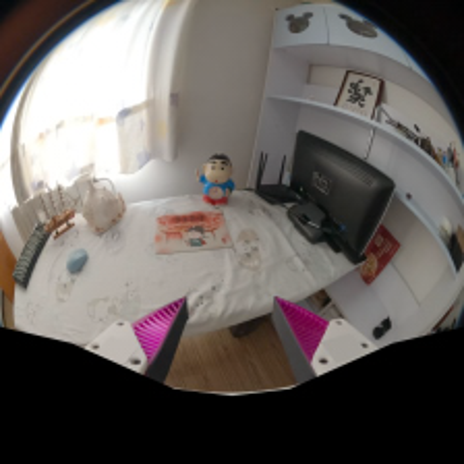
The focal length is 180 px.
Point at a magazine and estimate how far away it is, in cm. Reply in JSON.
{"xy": [193, 230], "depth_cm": 63.8}
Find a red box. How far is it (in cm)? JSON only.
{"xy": [380, 253], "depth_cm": 64.1}
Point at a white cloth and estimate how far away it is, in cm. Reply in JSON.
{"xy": [146, 286], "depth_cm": 43.7}
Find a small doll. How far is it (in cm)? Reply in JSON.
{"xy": [216, 179], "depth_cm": 68.0}
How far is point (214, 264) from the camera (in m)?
0.539
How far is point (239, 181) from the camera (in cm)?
113.3
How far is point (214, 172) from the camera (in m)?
0.670
